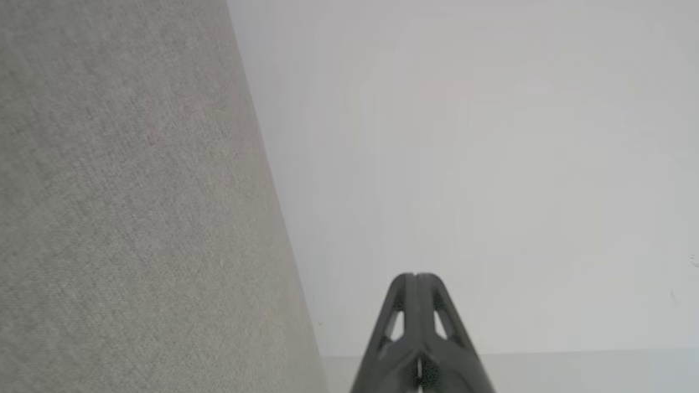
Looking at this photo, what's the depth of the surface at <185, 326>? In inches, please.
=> Estimated at 8.9 inches.
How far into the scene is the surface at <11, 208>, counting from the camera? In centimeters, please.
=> The camera is 15.0 centimeters from the surface at <11, 208>.
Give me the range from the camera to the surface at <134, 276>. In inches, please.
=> Maybe 7.8 inches.
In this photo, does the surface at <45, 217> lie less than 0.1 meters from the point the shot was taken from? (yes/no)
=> no
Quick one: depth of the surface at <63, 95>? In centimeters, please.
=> Around 17.2 centimeters.
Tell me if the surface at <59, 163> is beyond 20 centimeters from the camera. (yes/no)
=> no
